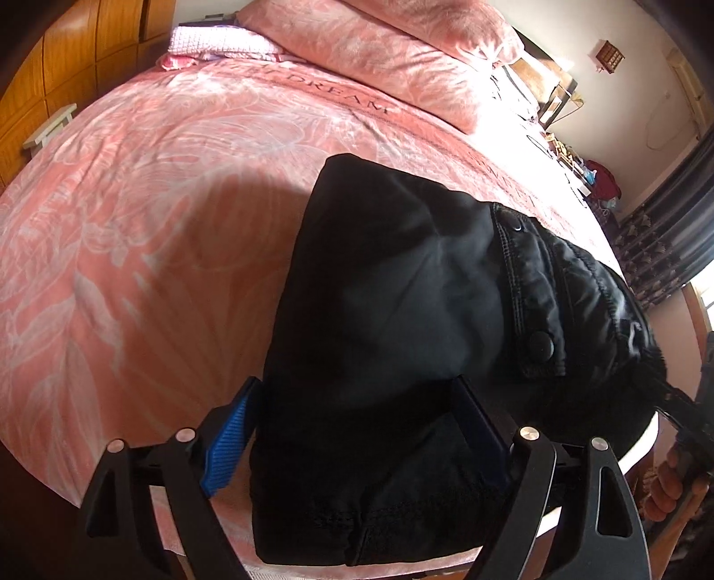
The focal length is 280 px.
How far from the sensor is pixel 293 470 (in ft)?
0.30

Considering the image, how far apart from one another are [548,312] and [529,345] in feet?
0.09

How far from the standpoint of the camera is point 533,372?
13.0 cm

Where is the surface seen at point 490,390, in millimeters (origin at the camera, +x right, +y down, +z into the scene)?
(70, 45, 126)

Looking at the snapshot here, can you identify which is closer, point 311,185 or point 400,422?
point 400,422

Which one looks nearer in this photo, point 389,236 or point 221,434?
point 221,434

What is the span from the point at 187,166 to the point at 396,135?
309mm

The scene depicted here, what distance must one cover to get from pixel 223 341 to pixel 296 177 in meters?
0.17

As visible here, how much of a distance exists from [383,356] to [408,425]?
0.104 ft

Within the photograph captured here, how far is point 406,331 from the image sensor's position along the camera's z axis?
119 mm

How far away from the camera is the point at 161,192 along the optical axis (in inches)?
7.20

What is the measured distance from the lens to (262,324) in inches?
6.79

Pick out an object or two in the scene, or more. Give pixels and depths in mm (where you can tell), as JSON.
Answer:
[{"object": "pink bed", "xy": [134, 223], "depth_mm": 163}, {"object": "folded pale pink towel", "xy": [219, 45]}, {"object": "black pants", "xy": [392, 304], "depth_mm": 120}]

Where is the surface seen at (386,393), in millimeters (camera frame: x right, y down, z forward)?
(12, 37, 107)

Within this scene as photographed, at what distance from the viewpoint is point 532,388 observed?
0.421 ft

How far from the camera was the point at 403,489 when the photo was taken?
9.2 cm

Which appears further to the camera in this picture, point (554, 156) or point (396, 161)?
point (554, 156)

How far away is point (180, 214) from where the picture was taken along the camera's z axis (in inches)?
7.16
